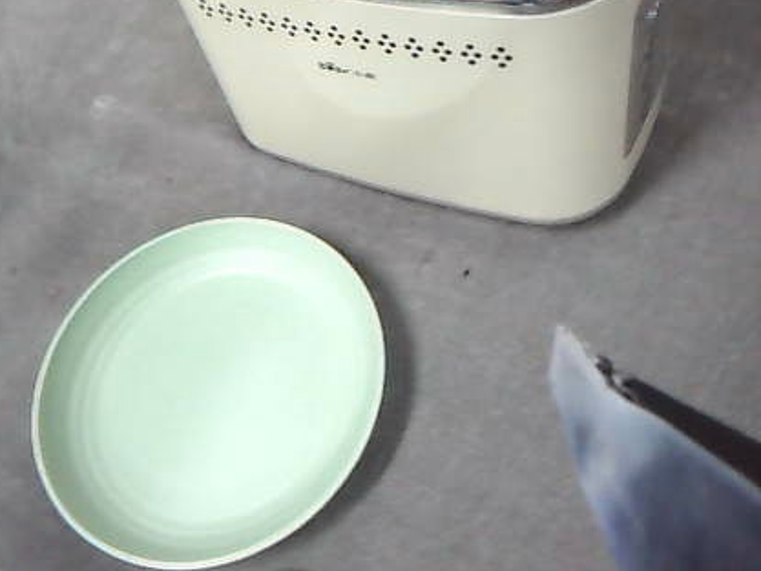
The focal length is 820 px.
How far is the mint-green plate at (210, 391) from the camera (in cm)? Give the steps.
Real span: about 19.8 cm
Edges: (82, 533), (336, 251)
Span in the image = sqrt((336 - 82)^2 + (533 - 251)^2) = 380 px
Distance from the camera = focal length * real span / span in the image = 820 * 19.8 / 380 = 42.7 cm
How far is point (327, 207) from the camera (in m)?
0.517
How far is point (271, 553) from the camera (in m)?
0.406
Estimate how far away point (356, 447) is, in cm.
39.6
